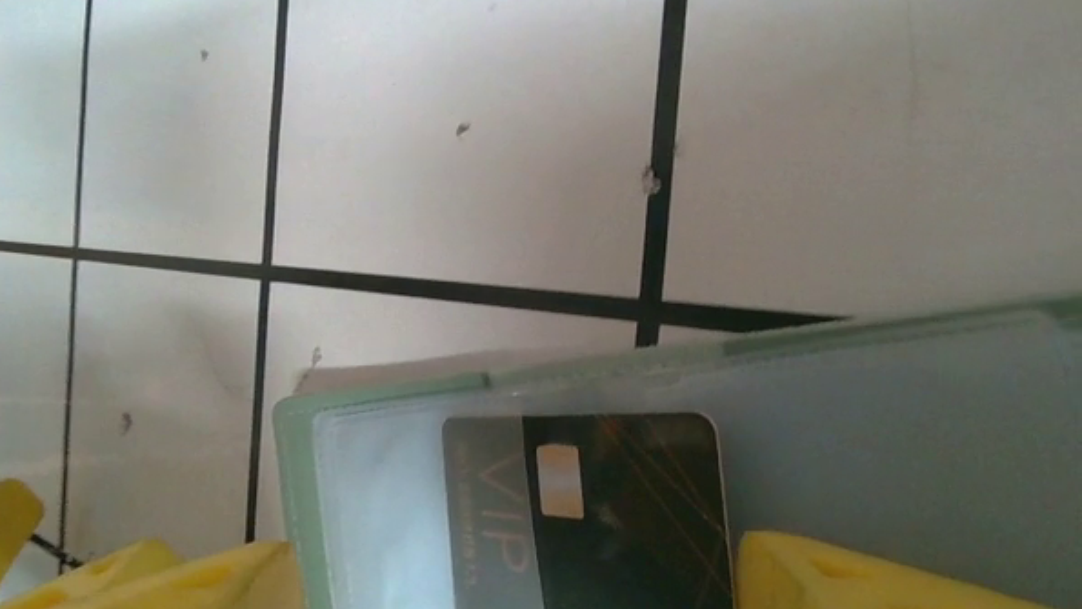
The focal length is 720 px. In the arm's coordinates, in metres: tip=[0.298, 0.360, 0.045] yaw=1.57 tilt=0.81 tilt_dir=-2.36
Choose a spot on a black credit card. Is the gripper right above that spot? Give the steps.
Black credit card: at (619, 568)
Where the gripper would land: (613, 535)
Gap right in the image ≈ 0.000 m
Gap up in the image ≈ -0.005 m
Image right, in the arm's axes = (cos(yaw), sin(yaw)) = (cos(1.57), sin(1.57)) = (0.001, 1.000)
Image up, in the arm's axes = (-sin(yaw), cos(yaw)) = (-1.000, 0.001)
Move = gap right × image right + gap up × image up = 0.000 × (0.001, 1.000) + (-0.005) × (-1.000, 0.001) = (0.005, 0.000) m
Target = tip + move = (0.298, 0.360) + (0.005, 0.000) = (0.303, 0.360) m
Length of the move = √(0.005² + 0.000²) = 0.005 m
Lined up (within 0.02 m)? 0.005 < 0.02, so yes
